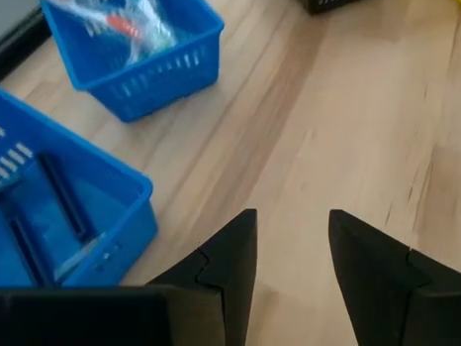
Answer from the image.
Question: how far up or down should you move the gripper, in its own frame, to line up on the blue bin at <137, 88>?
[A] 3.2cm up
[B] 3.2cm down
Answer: A

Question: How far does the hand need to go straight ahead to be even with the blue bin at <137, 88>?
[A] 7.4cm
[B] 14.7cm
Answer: B

